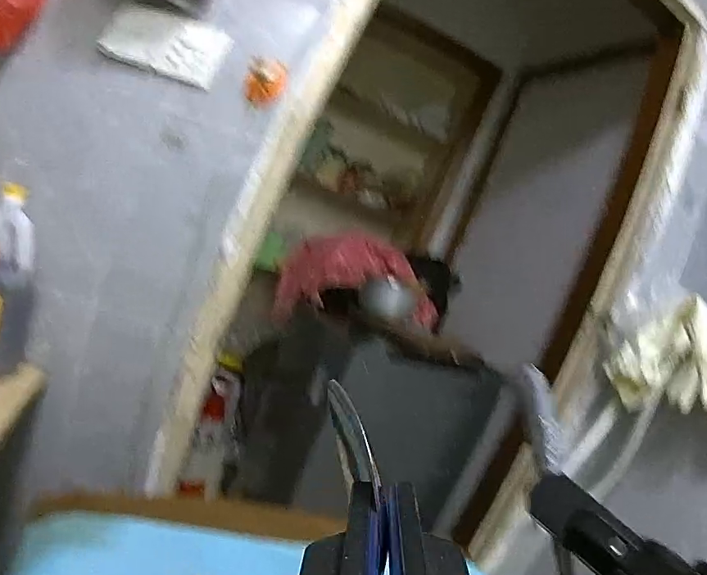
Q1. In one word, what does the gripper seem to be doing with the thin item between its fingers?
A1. Holding

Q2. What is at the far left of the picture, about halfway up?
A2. A white bottle with a yellow cap

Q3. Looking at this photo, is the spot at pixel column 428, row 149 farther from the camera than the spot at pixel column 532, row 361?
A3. yes

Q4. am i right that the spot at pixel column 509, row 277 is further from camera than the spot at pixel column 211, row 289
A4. yes

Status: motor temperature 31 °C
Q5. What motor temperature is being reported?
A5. The motor temperature is reported as 31 °C.

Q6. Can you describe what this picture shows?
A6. A tilted, blurry view of a room with grey walls, a pale-framed doorway leading to shelves and a reddish cloth, and dark gripper fingers above a light blue surface at the bottom.

